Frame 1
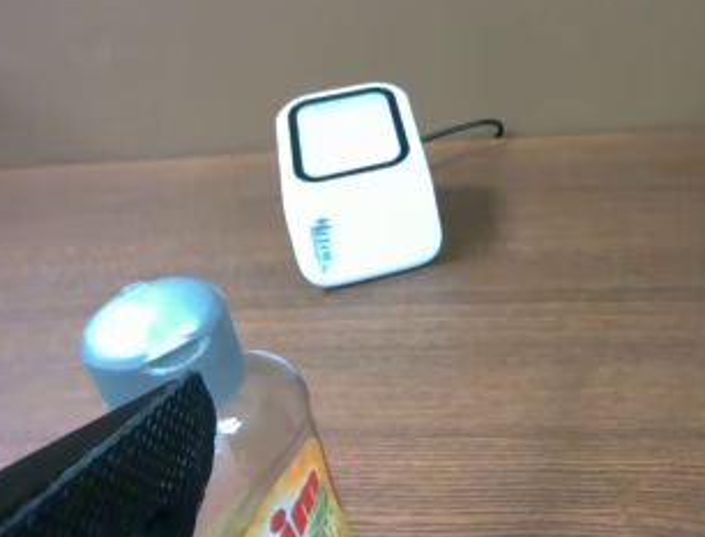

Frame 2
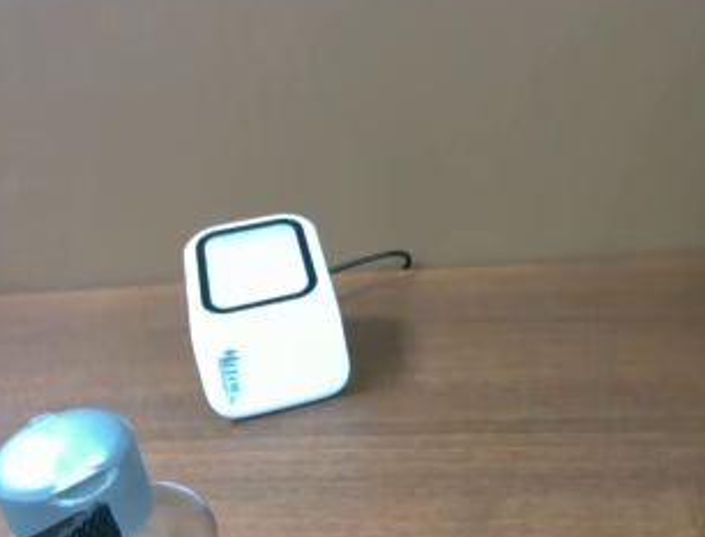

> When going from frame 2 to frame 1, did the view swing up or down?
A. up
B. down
B.
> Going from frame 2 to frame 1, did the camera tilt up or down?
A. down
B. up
A.
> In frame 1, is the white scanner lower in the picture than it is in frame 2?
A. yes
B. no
B.
